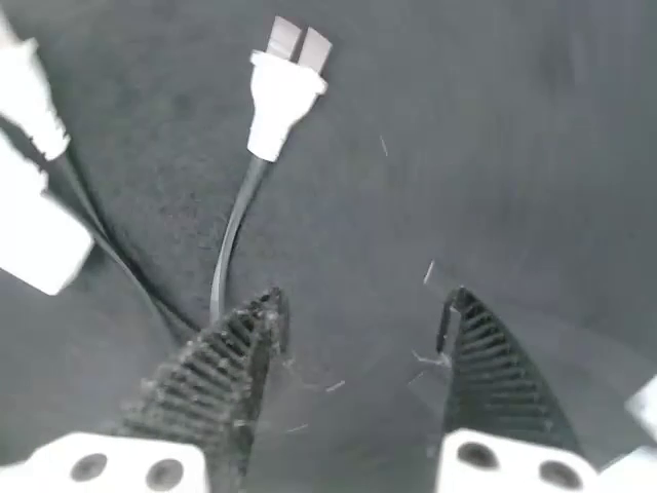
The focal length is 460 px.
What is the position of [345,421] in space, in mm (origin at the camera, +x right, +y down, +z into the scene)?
(12, 99, 255)

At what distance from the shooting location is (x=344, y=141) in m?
0.197

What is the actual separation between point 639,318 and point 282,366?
180 millimetres

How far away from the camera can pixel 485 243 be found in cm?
21.6

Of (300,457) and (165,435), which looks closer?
(165,435)

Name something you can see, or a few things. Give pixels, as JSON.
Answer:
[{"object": "cable", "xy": [231, 232]}]

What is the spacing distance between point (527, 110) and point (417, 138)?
0.150 feet

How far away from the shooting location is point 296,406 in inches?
9.83

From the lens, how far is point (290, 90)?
189 millimetres

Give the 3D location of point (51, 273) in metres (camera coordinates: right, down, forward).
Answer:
(-0.117, 0.015, 0.202)

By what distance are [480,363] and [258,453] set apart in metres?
0.201

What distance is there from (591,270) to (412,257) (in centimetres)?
8.6

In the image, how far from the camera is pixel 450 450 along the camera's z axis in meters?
0.075

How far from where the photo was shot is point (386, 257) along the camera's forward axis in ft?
0.715

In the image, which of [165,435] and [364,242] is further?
[364,242]

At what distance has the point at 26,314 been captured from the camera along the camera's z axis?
22.5cm

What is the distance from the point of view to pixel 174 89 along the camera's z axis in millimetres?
188

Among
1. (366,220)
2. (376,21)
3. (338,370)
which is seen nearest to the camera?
(376,21)
